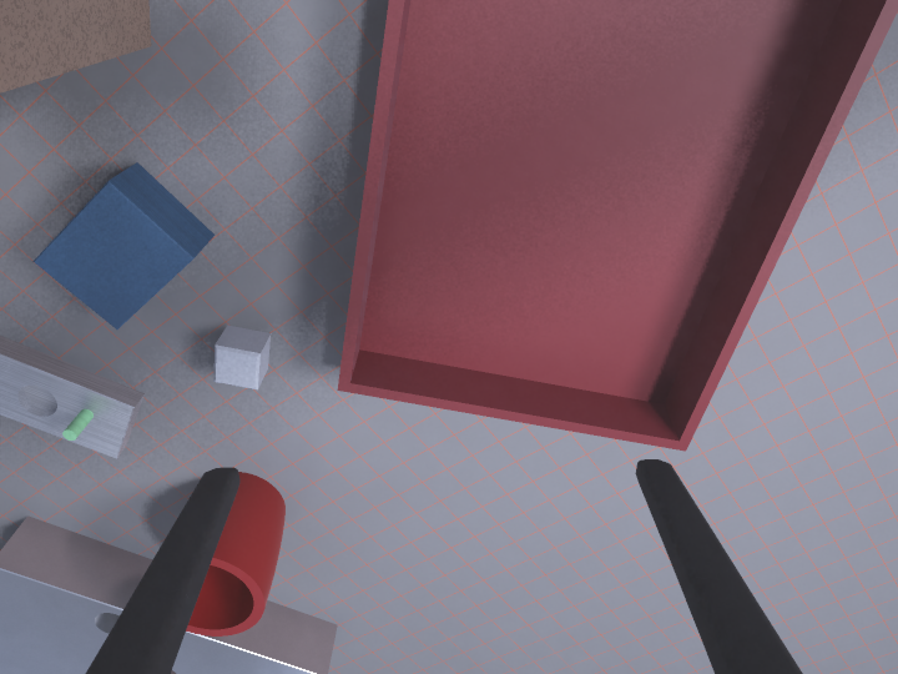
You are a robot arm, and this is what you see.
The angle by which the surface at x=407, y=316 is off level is 0 degrees.
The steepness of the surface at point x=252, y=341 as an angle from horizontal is 90 degrees.
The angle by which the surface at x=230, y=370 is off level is 0 degrees.
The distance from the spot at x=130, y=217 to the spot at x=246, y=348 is 2.6 in.
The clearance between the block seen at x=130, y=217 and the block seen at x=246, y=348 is 1.2 in.
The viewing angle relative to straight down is 30 degrees.
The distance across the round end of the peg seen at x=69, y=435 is 0.2 in.
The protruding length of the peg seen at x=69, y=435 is 0.6 in.
